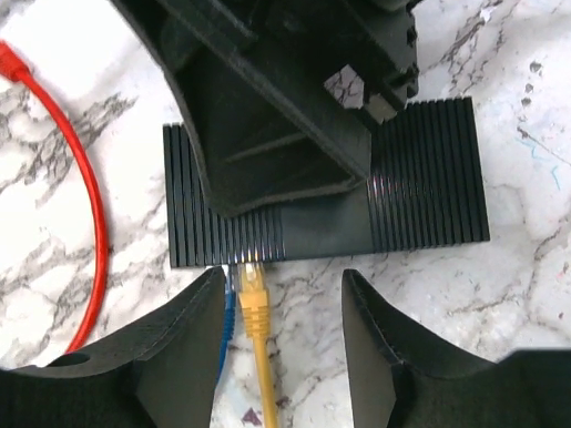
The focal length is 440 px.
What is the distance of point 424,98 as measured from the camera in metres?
0.219

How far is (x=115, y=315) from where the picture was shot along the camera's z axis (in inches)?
8.56

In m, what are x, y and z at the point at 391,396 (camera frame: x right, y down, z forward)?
(0.016, 0.027, 0.064)

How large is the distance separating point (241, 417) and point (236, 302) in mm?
55

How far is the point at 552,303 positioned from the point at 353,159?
14.6 cm

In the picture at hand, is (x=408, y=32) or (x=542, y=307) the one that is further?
(x=542, y=307)

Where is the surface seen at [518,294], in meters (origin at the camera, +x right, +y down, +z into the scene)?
(0.113, 0.039, 0.205)

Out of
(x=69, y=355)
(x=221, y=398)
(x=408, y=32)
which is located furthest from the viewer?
(x=221, y=398)

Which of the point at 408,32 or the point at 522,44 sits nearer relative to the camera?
the point at 408,32

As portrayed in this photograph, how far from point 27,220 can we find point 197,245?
10.0 centimetres

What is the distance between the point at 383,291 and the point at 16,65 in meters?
0.217

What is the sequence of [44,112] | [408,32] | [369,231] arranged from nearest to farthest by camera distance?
[408,32], [369,231], [44,112]

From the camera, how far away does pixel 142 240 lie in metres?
0.221

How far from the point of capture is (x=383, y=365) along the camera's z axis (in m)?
0.072

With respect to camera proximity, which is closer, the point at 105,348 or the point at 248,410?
the point at 105,348

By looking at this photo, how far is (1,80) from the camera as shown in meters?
0.237

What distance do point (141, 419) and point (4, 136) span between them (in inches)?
8.56

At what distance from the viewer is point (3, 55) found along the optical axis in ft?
0.743

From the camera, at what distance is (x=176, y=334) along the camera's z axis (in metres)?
0.090

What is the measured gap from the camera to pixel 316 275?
21.3 centimetres

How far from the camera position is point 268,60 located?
112 mm

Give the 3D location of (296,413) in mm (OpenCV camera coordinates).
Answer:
(5, 96, 206)

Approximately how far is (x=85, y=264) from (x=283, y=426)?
0.415 ft
